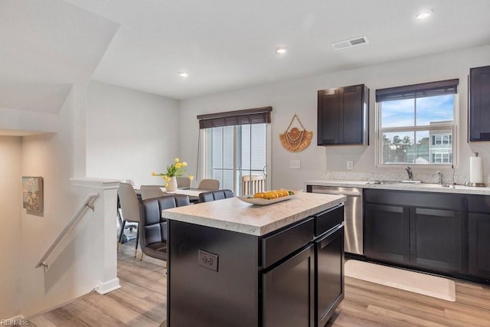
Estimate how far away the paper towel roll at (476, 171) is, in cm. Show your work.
Endpoints: (476, 156), (476, 183)
Real span ≈ 29.5 cm
Span in pixels = 183 − 156 = 27 px
Focal length ≈ 290 px
Distance from the camera = focal length × real span / span in pixels = 290 × 29.5 / 27 = 316.9 cm
